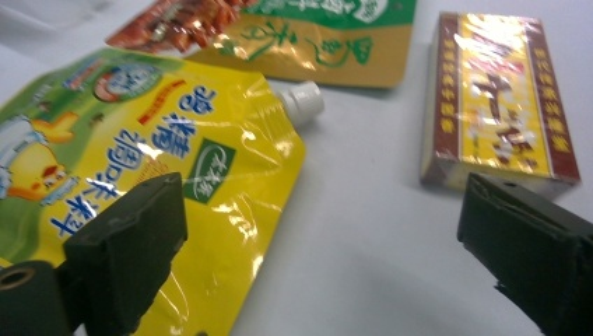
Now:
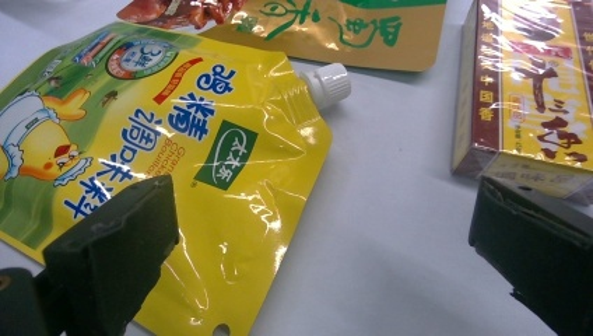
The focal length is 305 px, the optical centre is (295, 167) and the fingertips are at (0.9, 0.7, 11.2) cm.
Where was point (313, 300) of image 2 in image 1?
[290, 307]
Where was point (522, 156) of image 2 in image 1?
[479, 163]
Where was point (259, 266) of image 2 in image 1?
[237, 275]
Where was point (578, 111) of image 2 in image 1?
[529, 121]
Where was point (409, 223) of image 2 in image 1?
[381, 229]
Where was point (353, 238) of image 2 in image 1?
[328, 246]
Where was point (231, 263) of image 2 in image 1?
[210, 274]
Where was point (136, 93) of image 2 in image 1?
[121, 114]
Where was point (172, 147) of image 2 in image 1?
[156, 165]
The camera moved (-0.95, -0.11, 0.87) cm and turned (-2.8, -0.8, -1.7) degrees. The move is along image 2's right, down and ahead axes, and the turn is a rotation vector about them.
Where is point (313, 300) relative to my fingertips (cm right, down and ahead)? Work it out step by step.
Match in image 1: (290, 307)
Lens distortion: small
With the camera's turn undone = (290, 307) rotated by (2.8, 0.8, 1.7) degrees = (290, 289)
Shift in x = 290 - 313 = -23 px
Pixels from centre = 290 - 295 = -5 px
Depth = (focal length * move right - pixels from centre * move ahead) / shift = (305 * (-0.95) - (-5) * 0.87) / (-23) = (-289.75 - (-4.35)) / (-23) = -285.4 / (-23) = 12.4 cm
Right of the camera = (x - centre x) * depth / focal length = (313 - 295) * 12.4 / 305 = 0.7 cm
Down from the camera = (y - centre y) * depth / focal length = (300 - 167) * 12.4 / 305 = 5.4 cm
Offset = (right, down, depth) - fingertips = (0.7, 5.4, 12.4) - (0.9, 0.7, 11.2) = (-0.2, 4.7, 1.2) cm
Is that point where the fingertips would close? no
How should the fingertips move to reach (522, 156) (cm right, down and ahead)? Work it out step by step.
Match in image 1: (479, 163)
Lens distortion: small
With the camera's turn undone = (479, 163) rotated by (2.8, 0.8, 1.7) degrees = (485, 154)
Shift in x = 485 - 522 = -37 px
Pixels from centre = 485 - 295 = 190 px
Depth = (focal length * move right - pixels from centre * move ahead) / shift = (305 * (-0.95) - 190 * 0.87) / (-37) = (-289.75 - 165.3) / (-37) = -455.05 / (-37) = 12.3 cm
Right of the camera = (x - centre x) * depth / focal length = (522 - 295) * 12.3 / 305 = 9.2 cm
Down from the camera = (y - centre y) * depth / focal length = (156 - 167) * 12.3 / 305 = -0.4 cm
Offset = (right, down, depth) - fingertips = (9.2, -0.4, 12.3) - (0.9, 0.7, 11.2) = (8.3, -1.1, 1.1) cm
Is that point where the fingertips would close? no
